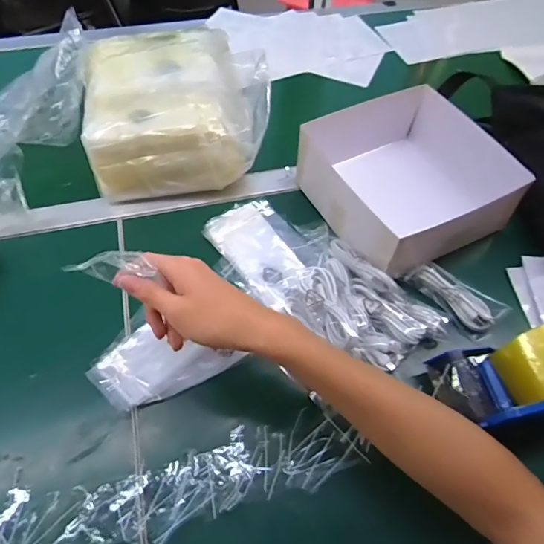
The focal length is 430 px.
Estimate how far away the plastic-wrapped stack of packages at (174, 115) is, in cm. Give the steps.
Endpoints: (83, 115), (269, 115)
Real size ≈ 25.9 cm
Size in pixels = 269 − 83 = 186 px
Depth = focal length × real size ÷ size in pixels = 430 × 25.9 ÷ 186 = 59.9 cm
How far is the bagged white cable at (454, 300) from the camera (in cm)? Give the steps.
Endpoints: (406, 273), (494, 324)
Real size ≈ 11.8 cm
Size in pixels = √((494 − 406)² + (324 − 273)²) = 102 px
Depth = focal length × real size ÷ size in pixels = 430 × 11.8 ÷ 102 = 49.7 cm
